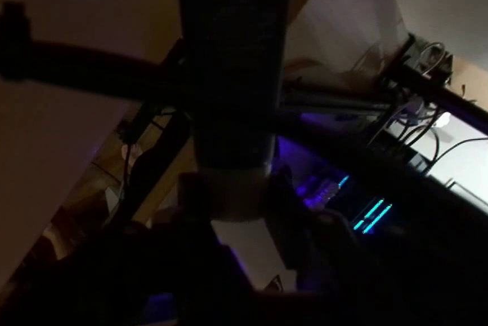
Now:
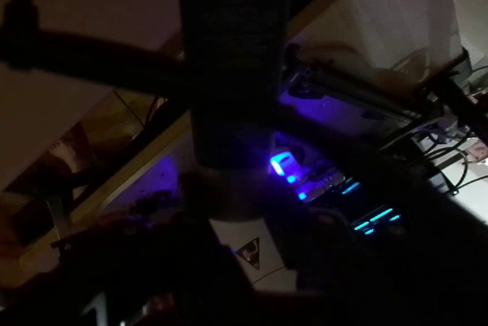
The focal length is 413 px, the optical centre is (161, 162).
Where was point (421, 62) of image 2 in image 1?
[376, 56]
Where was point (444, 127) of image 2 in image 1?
[414, 110]
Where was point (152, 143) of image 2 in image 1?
[142, 204]
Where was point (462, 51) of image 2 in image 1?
[409, 36]
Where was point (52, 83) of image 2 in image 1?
[26, 173]
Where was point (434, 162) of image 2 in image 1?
[408, 143]
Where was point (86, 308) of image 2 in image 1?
on the gripper
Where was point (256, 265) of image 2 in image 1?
hidden
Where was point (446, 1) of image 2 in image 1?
out of view
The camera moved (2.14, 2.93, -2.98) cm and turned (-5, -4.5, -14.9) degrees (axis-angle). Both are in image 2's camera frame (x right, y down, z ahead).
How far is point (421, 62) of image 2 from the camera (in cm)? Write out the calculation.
In image 1: (376, 56)
Lens distortion: small
Without the rotation = (376, 56) rotated by (5, 4.5, 14.9) degrees = (451, 79)
Disparity in x = 451 - 421 = 30 px
Pixels from centre = 451 - 161 = 290 px
Depth = (focal length * move right - pixels from centre * move ahead) / disparity = (413 * 2.14 - 290 * (-2.98)) / 30 = (883.82 - (-864.2)) / 30 = 1748.02 / 30 = 58.3 cm
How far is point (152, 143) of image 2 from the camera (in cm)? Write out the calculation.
In image 1: (142, 204)
Lens distortion: small
Without the rotation = (142, 204) rotated by (5, 4.5, 14.9) degrees = (169, 166)
Disparity in y = 166 - 143 = 23 px
Pixels from centre = 166 - 162 = 4 px
Depth = (focal length * move down - pixels from centre * move ahead) / disparity = (413 * 2.93 - 4 * (-2.98)) / 23 = (1210.09 - (-11.92)) / 23 = 1222.01 / 23 = 53.1 cm
